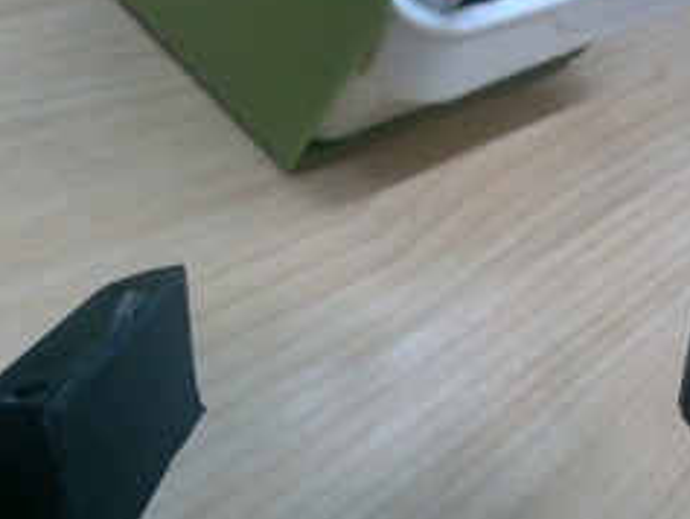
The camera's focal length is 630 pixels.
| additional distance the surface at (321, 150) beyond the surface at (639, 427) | 1.7 in. |
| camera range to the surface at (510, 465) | 5.3 in. |
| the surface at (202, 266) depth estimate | 6.3 in. |
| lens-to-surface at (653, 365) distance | 6.2 in. |
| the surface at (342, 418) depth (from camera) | 5.4 in. |
